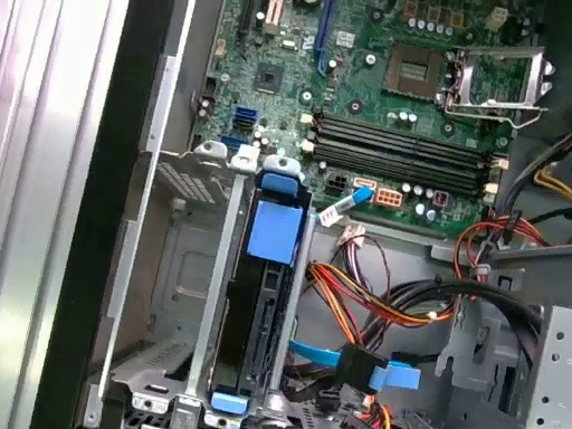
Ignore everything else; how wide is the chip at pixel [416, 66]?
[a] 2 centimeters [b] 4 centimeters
b
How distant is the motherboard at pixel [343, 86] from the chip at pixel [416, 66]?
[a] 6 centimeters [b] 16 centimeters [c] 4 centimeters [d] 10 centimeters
a
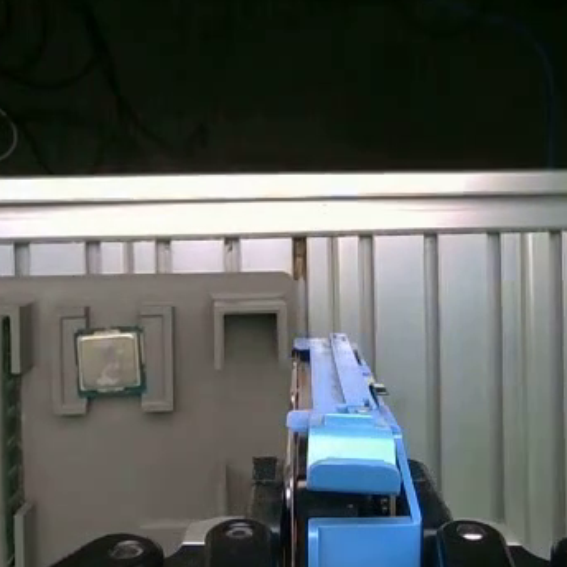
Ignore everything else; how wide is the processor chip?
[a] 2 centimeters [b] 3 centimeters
b
